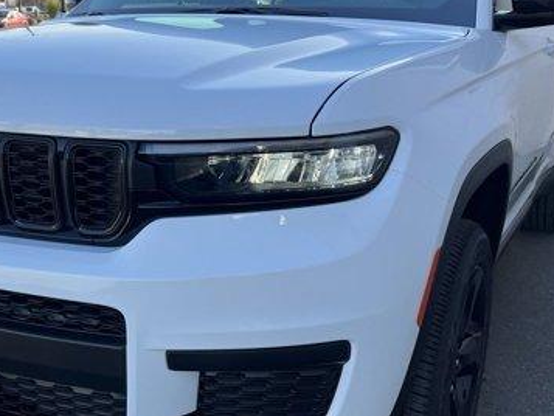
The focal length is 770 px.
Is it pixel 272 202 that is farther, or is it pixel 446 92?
pixel 446 92

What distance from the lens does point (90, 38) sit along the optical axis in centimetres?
210

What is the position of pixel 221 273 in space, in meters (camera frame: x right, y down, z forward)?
(-0.11, 0.13, 1.46)

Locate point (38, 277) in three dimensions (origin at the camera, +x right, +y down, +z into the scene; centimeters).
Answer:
(-49, 14, 154)

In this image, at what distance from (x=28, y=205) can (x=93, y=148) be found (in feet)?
0.73

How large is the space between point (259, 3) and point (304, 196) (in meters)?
1.54

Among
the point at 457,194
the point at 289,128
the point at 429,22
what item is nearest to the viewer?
the point at 289,128

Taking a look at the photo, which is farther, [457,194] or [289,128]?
[457,194]

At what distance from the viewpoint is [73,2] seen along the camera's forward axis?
3717mm

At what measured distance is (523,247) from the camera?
483cm

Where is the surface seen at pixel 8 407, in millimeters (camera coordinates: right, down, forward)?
(-633, 470, 1764)

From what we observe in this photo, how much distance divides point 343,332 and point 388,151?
1.27 ft

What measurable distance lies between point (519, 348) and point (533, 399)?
46cm

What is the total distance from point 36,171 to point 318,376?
734mm

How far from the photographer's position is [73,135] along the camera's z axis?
5.04 feet

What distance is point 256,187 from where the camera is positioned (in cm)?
153

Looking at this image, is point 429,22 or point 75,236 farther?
point 429,22

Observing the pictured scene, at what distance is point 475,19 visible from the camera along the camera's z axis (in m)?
2.55

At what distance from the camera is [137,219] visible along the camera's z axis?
5.09 ft

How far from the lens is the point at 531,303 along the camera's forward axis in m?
3.91

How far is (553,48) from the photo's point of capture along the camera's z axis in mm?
3640

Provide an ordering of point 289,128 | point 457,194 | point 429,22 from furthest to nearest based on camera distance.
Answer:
point 429,22 → point 457,194 → point 289,128

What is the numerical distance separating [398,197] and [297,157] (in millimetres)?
227
